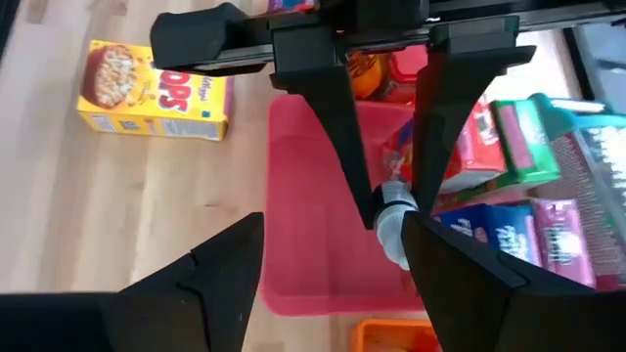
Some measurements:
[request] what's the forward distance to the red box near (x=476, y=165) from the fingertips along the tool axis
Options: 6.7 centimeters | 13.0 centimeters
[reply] 13.0 centimeters
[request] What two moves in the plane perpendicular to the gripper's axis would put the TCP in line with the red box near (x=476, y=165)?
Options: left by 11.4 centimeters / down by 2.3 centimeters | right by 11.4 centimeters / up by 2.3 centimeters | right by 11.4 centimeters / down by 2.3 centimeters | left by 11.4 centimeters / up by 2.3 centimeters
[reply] right by 11.4 centimeters / down by 2.3 centimeters
